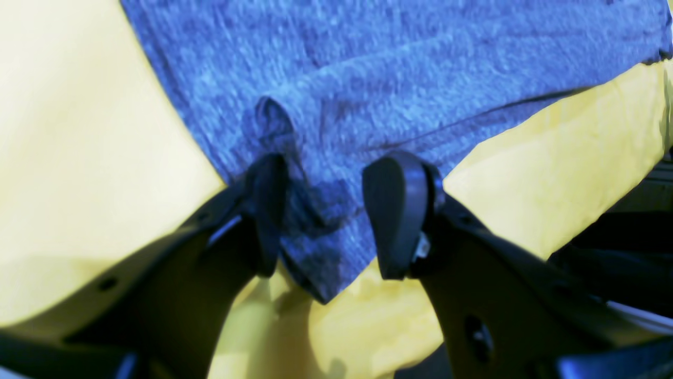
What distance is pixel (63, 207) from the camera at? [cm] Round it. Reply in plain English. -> The estimated depth of pixel (63, 207) from the camera is 11cm.
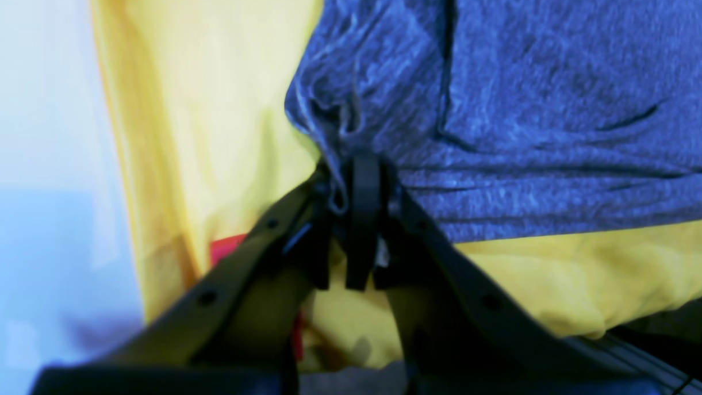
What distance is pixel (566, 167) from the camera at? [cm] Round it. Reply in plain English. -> The estimated depth of pixel (566, 167) from the camera is 15cm.
